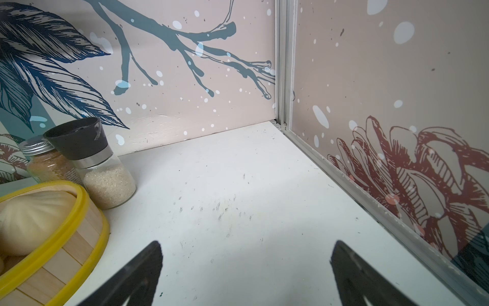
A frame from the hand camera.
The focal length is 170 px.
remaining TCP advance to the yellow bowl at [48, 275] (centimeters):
3.5
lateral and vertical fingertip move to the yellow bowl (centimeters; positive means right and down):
(-19.4, 8.8)
